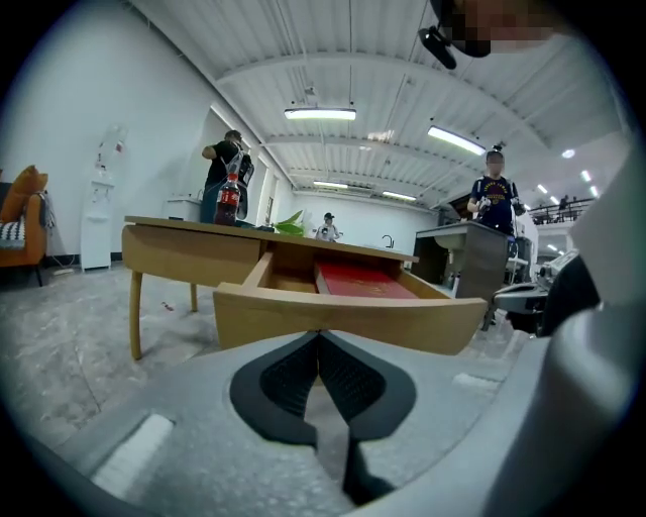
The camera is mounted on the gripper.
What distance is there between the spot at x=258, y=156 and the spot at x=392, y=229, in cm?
469.9 centimeters
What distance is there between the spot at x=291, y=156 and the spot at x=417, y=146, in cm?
331.3 centimeters
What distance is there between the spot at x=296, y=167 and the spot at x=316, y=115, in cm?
285.0 centimeters
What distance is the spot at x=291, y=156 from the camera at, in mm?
3960 millimeters
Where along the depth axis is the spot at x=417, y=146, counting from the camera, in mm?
2571 millimeters
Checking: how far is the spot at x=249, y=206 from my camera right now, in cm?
367.3 centimeters
